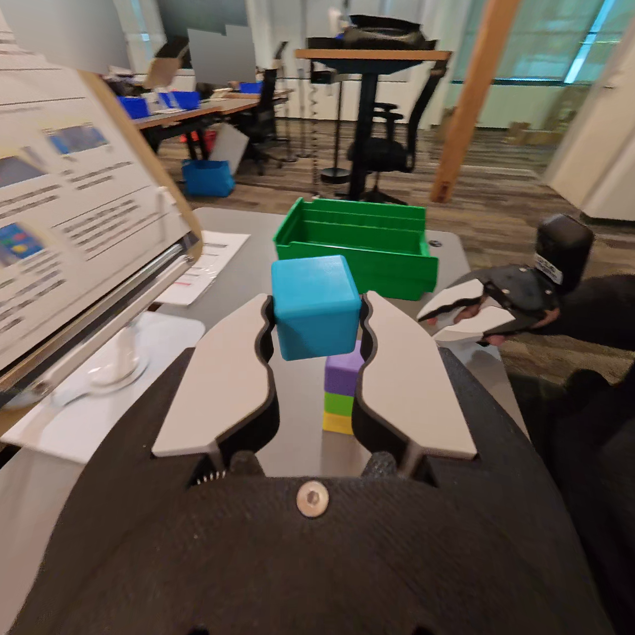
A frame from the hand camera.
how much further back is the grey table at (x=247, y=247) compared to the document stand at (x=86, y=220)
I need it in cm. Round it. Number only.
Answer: 39
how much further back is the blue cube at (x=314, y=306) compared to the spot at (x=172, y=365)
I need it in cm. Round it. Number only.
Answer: 4
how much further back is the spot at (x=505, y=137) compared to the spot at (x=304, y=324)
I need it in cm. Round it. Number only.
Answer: 468
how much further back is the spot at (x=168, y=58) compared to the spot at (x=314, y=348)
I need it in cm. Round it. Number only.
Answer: 179
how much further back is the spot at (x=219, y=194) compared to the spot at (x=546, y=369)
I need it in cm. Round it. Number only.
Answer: 152
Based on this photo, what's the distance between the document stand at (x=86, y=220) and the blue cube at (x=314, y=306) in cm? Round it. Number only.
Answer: 27
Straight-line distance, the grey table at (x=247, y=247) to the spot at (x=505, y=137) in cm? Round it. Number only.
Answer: 629
